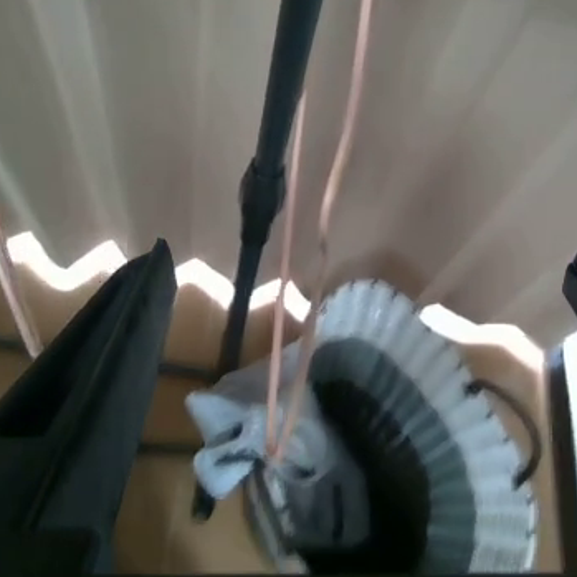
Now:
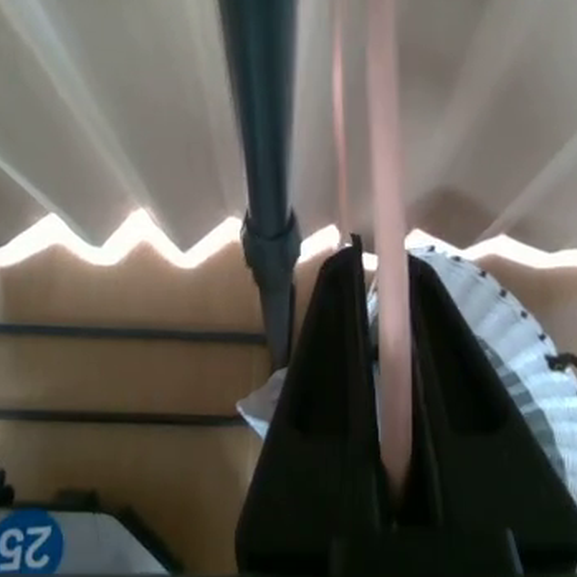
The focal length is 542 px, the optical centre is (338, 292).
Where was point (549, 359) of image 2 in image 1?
[466, 387]
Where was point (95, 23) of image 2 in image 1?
[118, 59]
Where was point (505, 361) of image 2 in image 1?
[427, 399]
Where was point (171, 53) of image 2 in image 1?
[174, 94]
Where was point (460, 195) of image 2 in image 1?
[399, 261]
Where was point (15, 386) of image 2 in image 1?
out of view
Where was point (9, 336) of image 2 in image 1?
out of view
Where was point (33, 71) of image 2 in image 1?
[52, 92]
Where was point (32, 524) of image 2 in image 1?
out of view
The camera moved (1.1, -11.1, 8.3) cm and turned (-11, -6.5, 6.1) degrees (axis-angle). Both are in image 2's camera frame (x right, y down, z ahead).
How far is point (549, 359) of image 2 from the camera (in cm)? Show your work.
In image 1: (466, 387)
Lens distortion: small
Corrected for the turn = (466, 387) rotated by (11, 6.5, -6.1) degrees = (535, 266)
Disparity in y = 266 - 359 = -93 px
Pixels from centre = 266 - 292 = -26 px
Depth = (focal length * move down - pixels from centre * move ahead) / disparity = (542 * (-11.1) - (-26) * 8.3) / (-93) = (-6016.2 - (-215.8)) / (-93) = -5800.4 / (-93) = 62.4 cm
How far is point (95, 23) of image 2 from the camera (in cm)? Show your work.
In image 1: (118, 59)
Lens distortion: small
Corrected for the turn = (118, 59) rotated by (11, 6.5, -6.1) degrees = (138, -39)
Disparity in y = -39 - 23 = -62 px
Pixels from centre = -39 - 292 = -331 px
Depth = (focal length * move down - pixels from centre * move ahead) / disparity = (542 * (-11.1) - (-331) * 8.3) / (-62) = (-6016.2 - (-2747.3)) / (-62) = -3268.9 / (-62) = 52.7 cm
